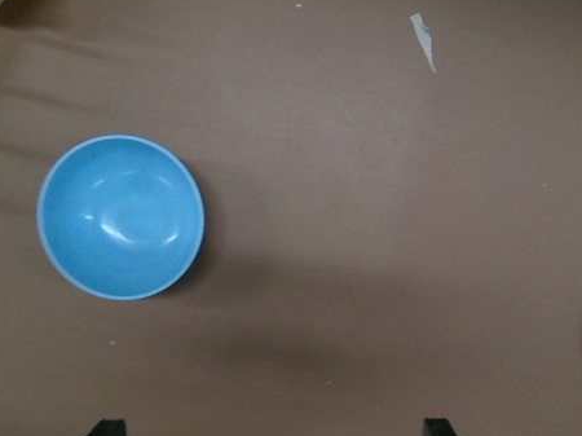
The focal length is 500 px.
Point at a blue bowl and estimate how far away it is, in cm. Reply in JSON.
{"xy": [120, 205], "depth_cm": 44.3}
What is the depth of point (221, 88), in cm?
44.7
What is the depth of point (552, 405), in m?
0.48
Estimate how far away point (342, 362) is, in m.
0.47
